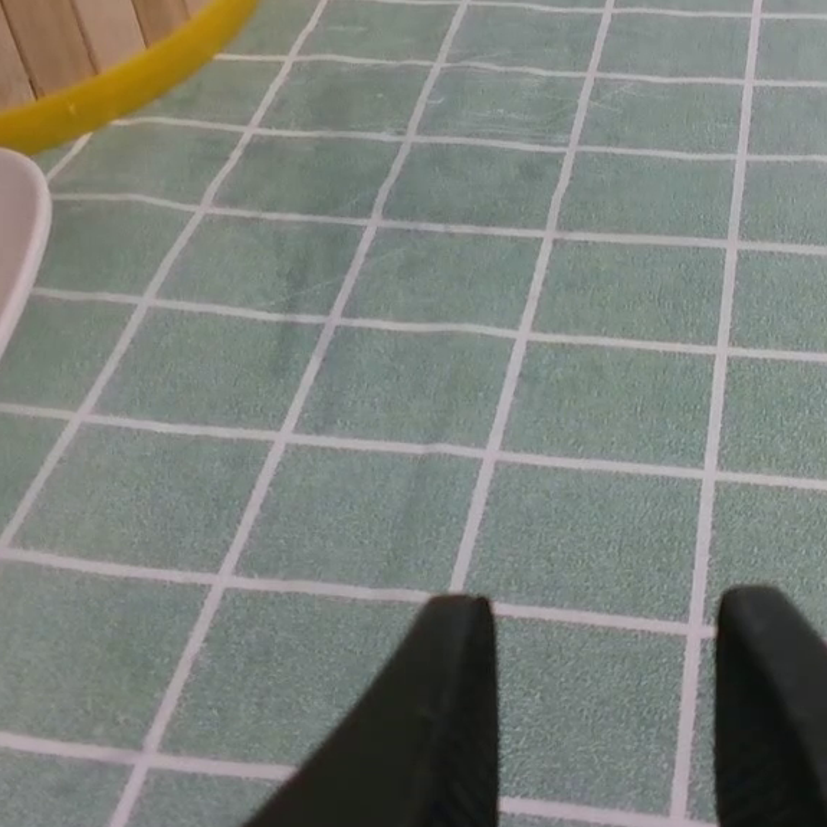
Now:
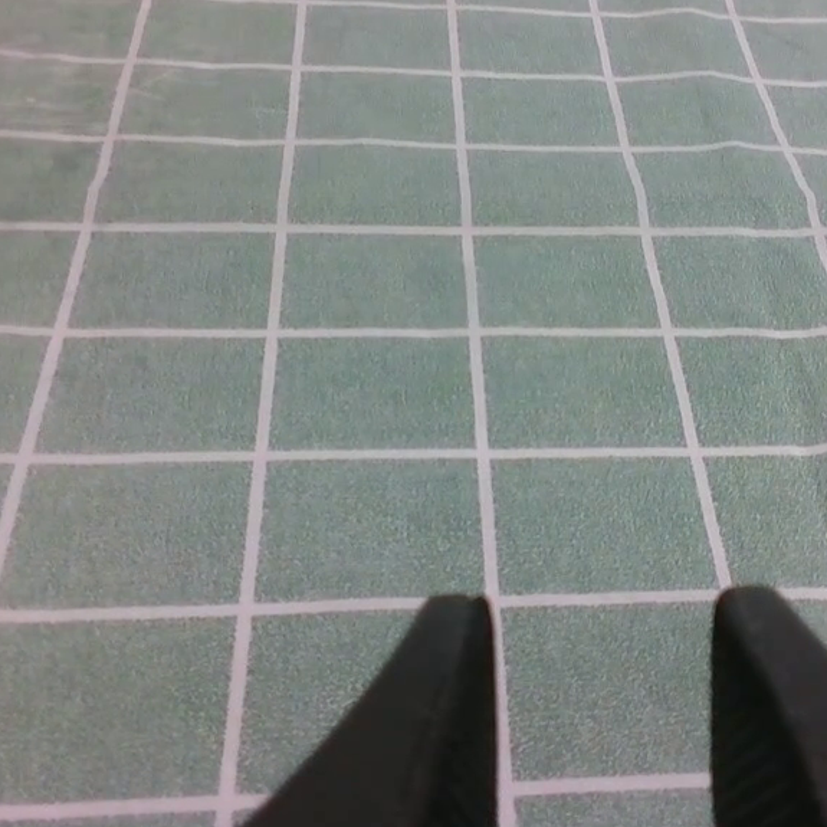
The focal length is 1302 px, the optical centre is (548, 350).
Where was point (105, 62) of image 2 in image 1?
[568, 75]
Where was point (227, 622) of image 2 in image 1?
[677, 640]
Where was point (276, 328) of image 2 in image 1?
[726, 346]
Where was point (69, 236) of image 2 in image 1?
[534, 242]
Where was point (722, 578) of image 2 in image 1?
out of view
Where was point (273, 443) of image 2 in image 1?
[722, 463]
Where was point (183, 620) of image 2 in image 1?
[635, 632]
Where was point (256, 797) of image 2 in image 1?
[706, 825]
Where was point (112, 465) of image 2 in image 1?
[569, 470]
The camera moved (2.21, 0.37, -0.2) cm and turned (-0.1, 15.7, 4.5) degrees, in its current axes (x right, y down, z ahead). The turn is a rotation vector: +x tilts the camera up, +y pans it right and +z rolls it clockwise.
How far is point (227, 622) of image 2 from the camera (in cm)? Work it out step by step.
In image 1: (677, 640)
Lens distortion: small
Corrected for the turn = (677, 640) rotated by (0.1, -15.7, -4.5) degrees = (341, 643)
Parallax in x = 341 − 227 = 114 px
Pixels from centre = 341 − 548 = -207 px
Depth = (focal length × move right − pixels from centre × move ahead) ÷ parallax = (1302 × 2.21 − (-207) × (-0.2)) ÷ 114 = (2877.42 − 41.4) ÷ 114 = 2836.02 ÷ 114 = 24.9 cm
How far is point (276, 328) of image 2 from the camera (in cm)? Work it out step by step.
In image 1: (726, 346)
Lens distortion: small
Corrected for the turn = (726, 346) rotated by (0.1, -15.7, -4.5) degrees = (366, 344)
Parallax in x = 366 − 276 = 90 px
Pixels from centre = 366 − 548 = -182 px
Depth = (focal length × move right − pixels from centre × move ahead) ÷ parallax = (1302 × 2.21 − (-182) × (-0.2)) ÷ 90 = (2877.42 − 36.4) ÷ 90 = 2841.02 ÷ 90 = 31.6 cm
